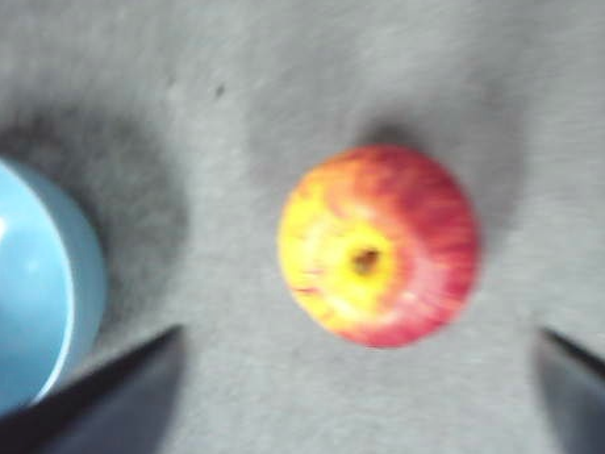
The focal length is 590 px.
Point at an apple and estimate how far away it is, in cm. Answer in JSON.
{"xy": [379, 245], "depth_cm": 20.5}
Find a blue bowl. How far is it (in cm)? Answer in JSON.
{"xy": [20, 288], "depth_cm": 29.5}
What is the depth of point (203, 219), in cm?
27.7
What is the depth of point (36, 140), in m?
0.289
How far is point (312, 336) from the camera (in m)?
0.271
